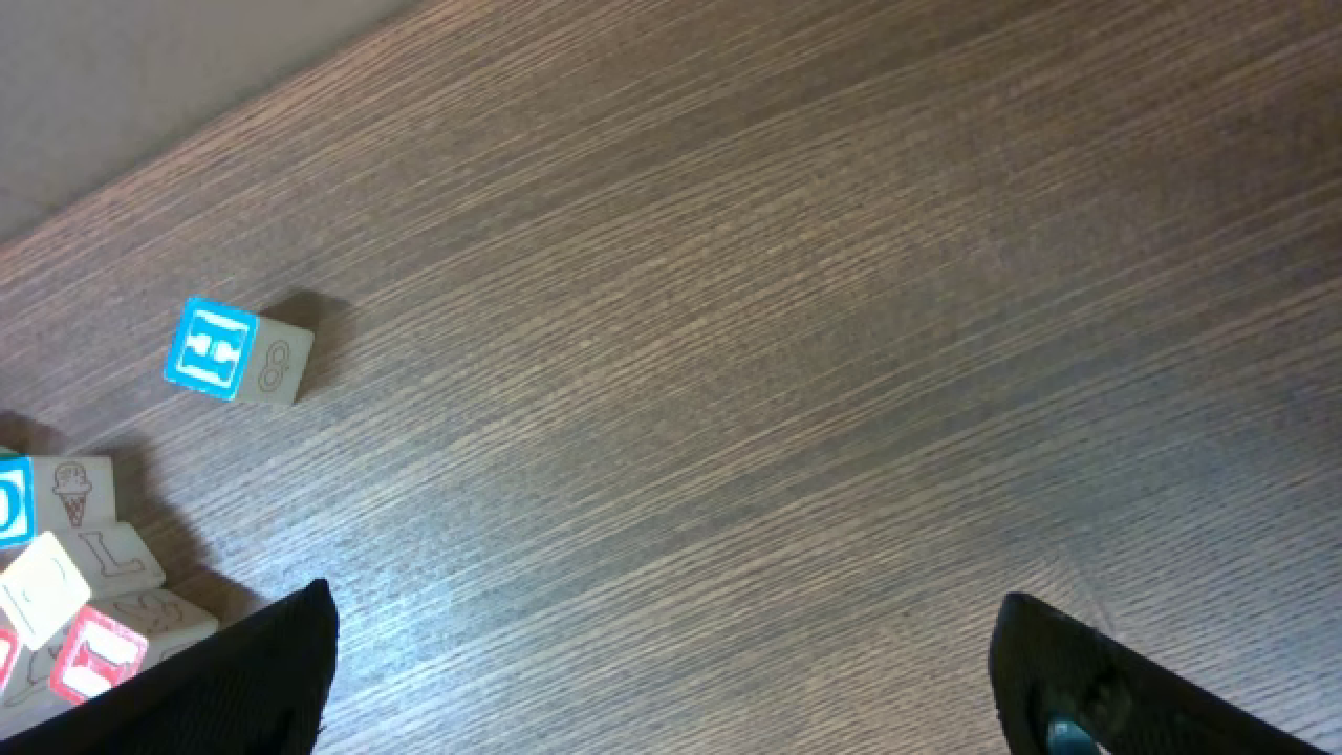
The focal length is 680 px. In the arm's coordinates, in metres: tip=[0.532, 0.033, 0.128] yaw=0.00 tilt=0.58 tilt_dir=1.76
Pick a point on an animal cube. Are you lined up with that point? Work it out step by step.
Animal cube: at (240, 353)
Where the gripper would land: (716, 538)
Gap right in the picture ≈ -0.159 m
Gap up in the picture ≈ 0.060 m
Picture right, in the arm's axes = (cos(yaw), sin(yaw)) = (cos(0.00), sin(0.00)) = (1.000, 0.000)
Picture up, in the arm's axes = (-sin(yaw), cos(yaw)) = (0.000, 1.000)
Move = gap right × picture right + gap up × picture up = -0.159 × (1.000, 0.000) + 0.060 × (0.000, 1.000) = (-0.159, 0.060) m
New position = tip + move = (0.532, 0.033) + (-0.159, 0.060) = (0.373, 0.093) m
Length of the move = √((-0.159)² + 0.060²) = 0.170 m
Lined up (within 0.02 m)? 0.170 ≥ 0.02, so no
